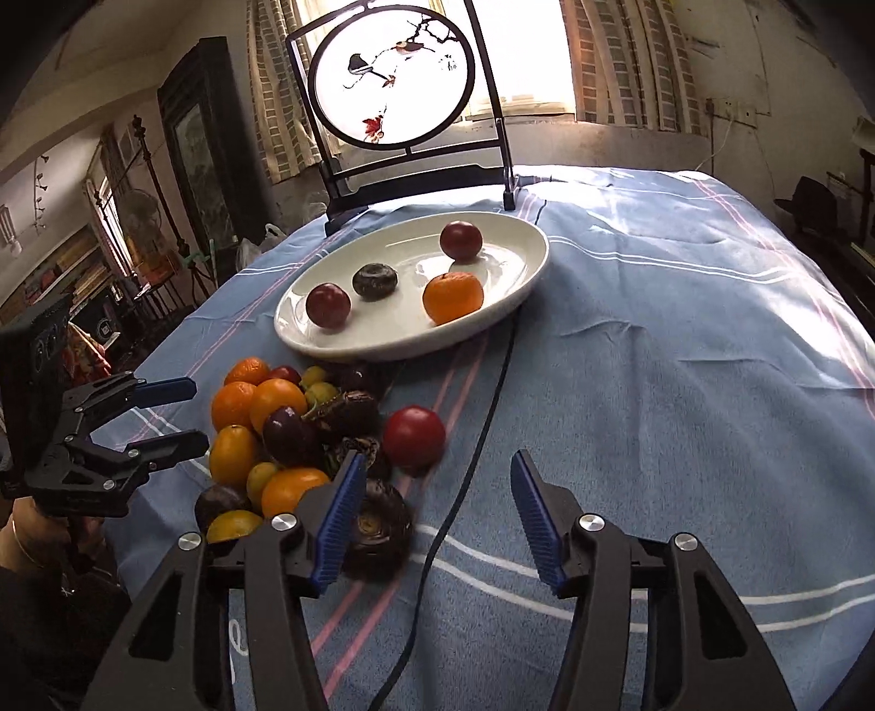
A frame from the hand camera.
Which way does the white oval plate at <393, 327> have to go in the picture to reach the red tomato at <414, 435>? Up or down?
down
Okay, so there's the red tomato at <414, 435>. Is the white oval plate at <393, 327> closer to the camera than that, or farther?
farther
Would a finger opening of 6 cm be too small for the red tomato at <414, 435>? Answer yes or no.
No.
